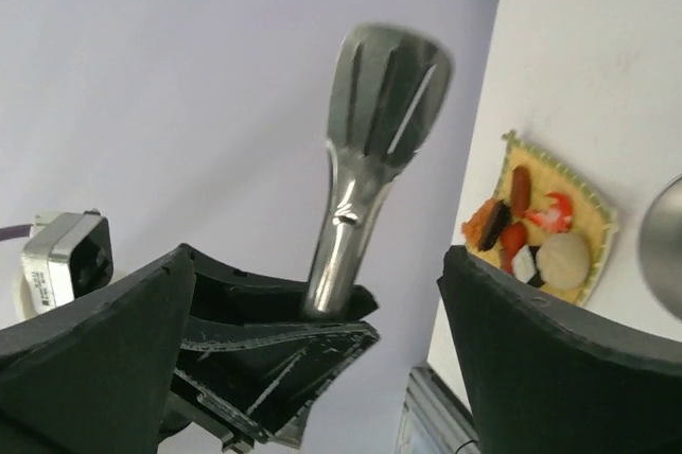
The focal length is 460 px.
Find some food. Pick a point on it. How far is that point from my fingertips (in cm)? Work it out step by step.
Where the fingertips would meet: pixel (317, 258), depth ≈ 14.9 cm
Food: pixel (562, 257), depth ≈ 46.4 cm
Forward = object depth - fingertip depth = 46.4 - 14.9 = 31.5 cm
Right of the fingertips ≈ 24.8 cm
Down from the fingertips ≈ 3.7 cm
Total distance = sqrt(forward^2 + right^2 + down^2) = sqrt(31.5^2 + 24.8^2 + 3.7^2) = 40.3 cm
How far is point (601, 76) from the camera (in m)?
0.493
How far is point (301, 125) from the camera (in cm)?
71.8
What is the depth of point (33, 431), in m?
0.066
